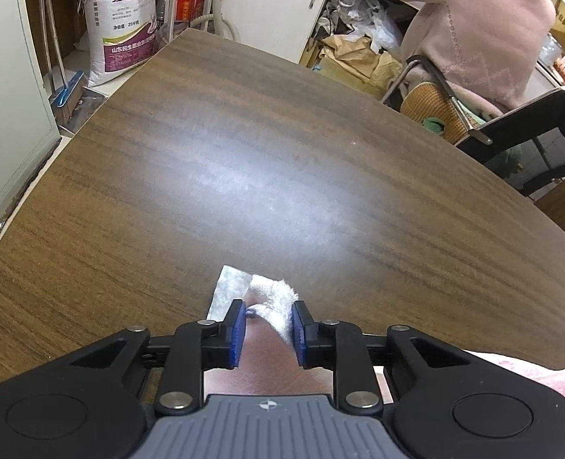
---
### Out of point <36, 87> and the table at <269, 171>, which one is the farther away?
Point <36, 87>.

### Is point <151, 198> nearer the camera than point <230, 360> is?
Nope.

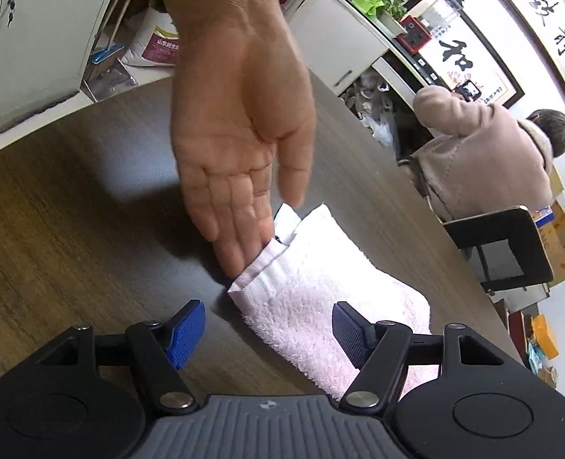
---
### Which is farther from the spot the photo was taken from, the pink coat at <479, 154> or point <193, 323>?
The pink coat at <479, 154>.

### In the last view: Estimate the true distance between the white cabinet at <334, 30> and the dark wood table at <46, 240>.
1407 mm.

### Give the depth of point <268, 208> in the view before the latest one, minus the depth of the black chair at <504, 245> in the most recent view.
-540 mm.

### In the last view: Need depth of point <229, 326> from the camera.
181 mm.

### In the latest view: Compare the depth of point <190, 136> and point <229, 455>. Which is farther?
Point <190, 136>.

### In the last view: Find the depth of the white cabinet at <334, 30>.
1183 mm.

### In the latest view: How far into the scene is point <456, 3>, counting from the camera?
1163 mm.

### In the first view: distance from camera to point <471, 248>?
283 mm.

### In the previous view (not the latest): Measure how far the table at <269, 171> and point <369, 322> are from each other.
138 mm.

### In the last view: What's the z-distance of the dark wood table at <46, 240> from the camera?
133 mm.

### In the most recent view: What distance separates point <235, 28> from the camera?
131 mm.

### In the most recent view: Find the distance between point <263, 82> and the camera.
142 mm.

